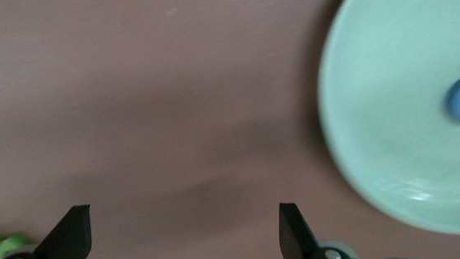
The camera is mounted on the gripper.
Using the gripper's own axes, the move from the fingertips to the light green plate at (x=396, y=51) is 134 mm to the right, 81 mm up and 50 mm forward.
